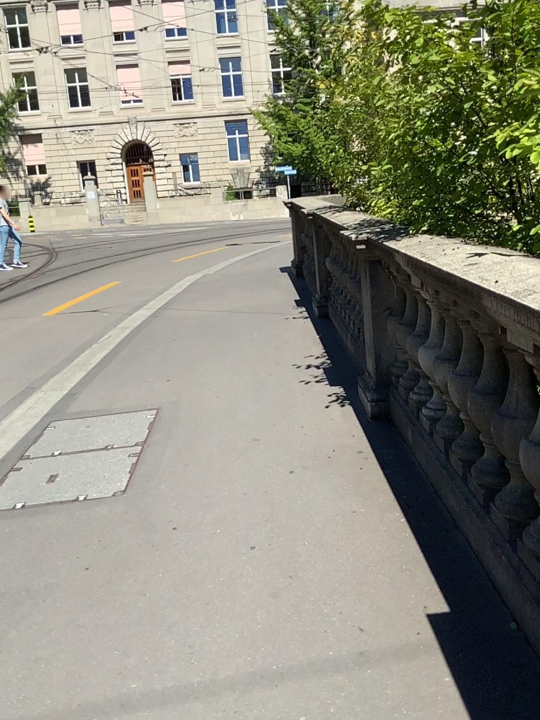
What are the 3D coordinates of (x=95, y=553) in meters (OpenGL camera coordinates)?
(-0.70, -0.78, -2.97)

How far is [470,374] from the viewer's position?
2.81m

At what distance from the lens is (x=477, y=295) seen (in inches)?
87.7

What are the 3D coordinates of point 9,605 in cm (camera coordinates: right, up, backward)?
(-93, -88, -267)

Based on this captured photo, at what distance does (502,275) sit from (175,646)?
1.51 metres

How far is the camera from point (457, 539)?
2.74 meters

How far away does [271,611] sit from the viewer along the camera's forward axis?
243 cm

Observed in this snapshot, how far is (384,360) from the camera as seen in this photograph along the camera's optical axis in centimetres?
411

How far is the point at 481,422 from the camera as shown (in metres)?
2.50

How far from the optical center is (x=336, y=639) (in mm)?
2257

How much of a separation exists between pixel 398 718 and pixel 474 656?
0.33 meters

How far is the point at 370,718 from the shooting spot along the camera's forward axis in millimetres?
1910

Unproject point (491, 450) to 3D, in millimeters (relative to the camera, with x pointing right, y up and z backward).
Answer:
(752, -307, -2471)

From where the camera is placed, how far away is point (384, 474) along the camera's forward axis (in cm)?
345

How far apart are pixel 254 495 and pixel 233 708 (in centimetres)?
140

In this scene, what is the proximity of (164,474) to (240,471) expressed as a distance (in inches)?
15.3

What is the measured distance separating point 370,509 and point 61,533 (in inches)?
52.5
